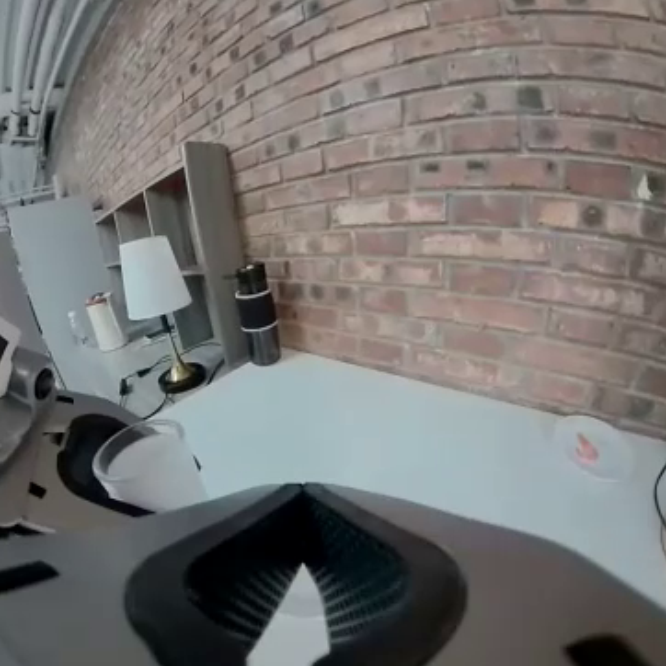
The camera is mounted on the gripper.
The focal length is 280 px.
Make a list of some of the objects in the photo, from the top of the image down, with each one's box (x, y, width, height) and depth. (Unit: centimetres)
- gray shelf: [96, 142, 151, 224], 59.8 cm
- white table lamp: [120, 235, 86, 159], 56.7 cm
- black bottle: [235, 263, 46, 103], 64.0 cm

